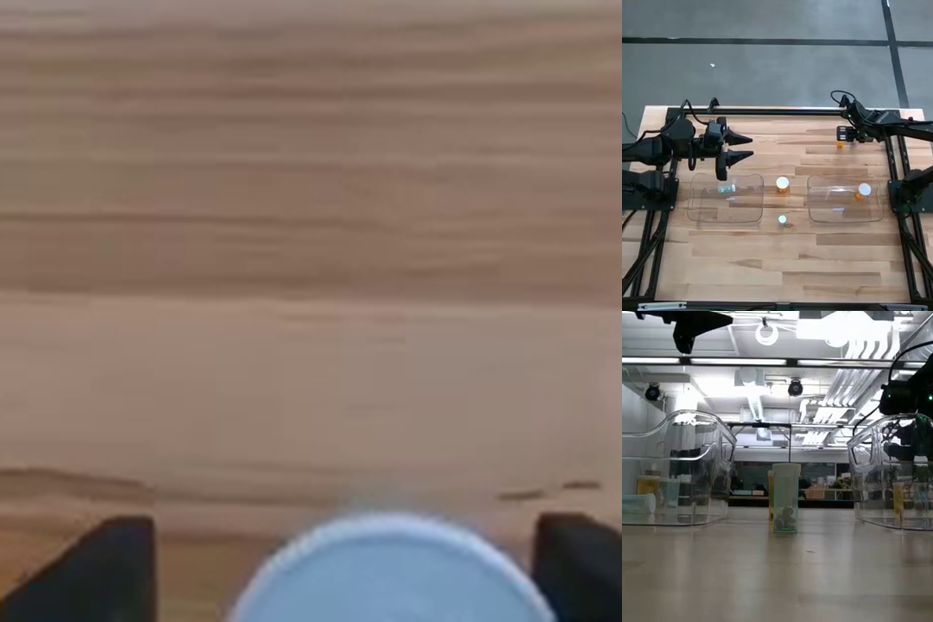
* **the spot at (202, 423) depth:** 15 centimeters
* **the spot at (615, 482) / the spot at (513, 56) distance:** 5 centimeters
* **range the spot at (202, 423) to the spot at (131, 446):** 1 centimeter
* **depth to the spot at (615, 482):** 15 centimeters
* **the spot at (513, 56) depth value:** 16 centimeters
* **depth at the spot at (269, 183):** 15 centimeters
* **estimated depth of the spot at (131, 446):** 15 centimeters
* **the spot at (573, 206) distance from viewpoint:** 15 centimeters
